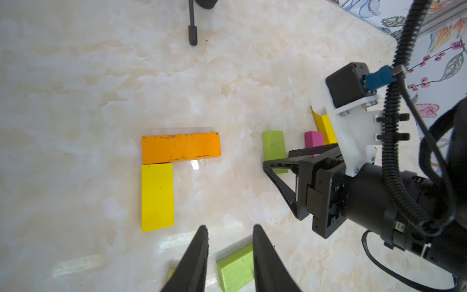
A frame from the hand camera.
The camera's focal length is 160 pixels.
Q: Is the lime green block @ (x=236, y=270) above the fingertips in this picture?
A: No.
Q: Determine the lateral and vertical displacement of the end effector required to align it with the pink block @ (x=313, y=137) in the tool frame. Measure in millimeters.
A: The gripper should go 140 millimeters right and 29 millimeters down.
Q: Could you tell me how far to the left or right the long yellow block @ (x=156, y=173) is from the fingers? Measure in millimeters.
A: It's 78 millimeters left.
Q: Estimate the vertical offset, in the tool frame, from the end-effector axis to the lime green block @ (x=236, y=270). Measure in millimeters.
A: Move the gripper 118 millimeters down.
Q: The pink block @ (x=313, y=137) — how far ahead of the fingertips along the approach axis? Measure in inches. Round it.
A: About 7 inches.
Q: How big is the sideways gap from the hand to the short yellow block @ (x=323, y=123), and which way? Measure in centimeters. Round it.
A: From here, 17 centimeters right.
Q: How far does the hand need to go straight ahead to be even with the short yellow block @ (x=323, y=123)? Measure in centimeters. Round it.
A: Close to 22 centimeters.
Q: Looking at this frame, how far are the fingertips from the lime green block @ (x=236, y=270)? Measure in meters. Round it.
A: About 0.13 meters straight-line.
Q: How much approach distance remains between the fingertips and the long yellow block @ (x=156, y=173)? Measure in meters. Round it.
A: 0.08 meters.
